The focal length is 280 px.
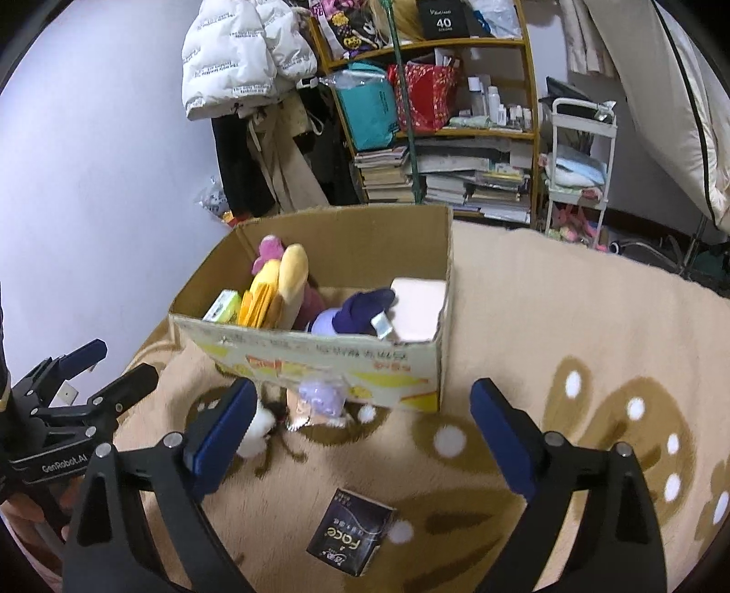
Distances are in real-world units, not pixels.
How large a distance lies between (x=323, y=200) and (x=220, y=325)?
1006 millimetres

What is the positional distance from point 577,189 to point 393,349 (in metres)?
0.81

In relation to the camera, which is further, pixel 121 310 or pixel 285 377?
pixel 121 310

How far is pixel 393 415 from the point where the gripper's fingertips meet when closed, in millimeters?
121

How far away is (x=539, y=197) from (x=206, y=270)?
1.03 meters

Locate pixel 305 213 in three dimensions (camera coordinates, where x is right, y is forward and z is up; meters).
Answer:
(-0.058, 0.273, 0.091)

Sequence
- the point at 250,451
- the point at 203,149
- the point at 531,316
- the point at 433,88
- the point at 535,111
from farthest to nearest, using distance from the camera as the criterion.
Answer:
the point at 203,149 > the point at 433,88 > the point at 535,111 > the point at 531,316 > the point at 250,451

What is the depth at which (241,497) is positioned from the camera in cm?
20.0

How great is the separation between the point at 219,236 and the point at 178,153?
456 mm

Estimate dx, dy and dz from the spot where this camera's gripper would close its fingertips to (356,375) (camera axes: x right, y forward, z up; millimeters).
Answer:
(-6, 62, -14)

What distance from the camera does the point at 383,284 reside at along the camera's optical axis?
1.048ft

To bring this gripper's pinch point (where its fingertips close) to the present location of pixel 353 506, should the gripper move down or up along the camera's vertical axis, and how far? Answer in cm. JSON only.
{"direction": "down", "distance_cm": 11.2}

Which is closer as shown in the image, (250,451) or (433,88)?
(250,451)

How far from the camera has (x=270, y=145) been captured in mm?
913

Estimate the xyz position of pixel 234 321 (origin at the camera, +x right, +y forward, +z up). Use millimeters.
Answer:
(-126, 256, -18)

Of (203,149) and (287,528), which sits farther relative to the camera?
(203,149)

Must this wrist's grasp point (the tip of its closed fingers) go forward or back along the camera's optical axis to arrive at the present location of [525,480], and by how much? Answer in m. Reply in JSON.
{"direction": "back", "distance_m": 0.073}

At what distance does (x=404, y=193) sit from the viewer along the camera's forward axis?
102.1cm

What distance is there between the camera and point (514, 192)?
2.810ft

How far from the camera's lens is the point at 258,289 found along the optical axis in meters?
0.21

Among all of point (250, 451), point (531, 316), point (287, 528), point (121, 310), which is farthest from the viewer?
point (121, 310)

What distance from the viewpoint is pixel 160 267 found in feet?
3.20

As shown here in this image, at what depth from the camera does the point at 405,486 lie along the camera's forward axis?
0.609ft

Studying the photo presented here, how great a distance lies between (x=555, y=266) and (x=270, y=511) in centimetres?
41.5

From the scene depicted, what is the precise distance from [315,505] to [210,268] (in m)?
0.26

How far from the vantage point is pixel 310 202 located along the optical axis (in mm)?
1112

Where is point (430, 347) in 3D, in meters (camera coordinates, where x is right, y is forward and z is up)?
(0.036, 0.146, -0.024)
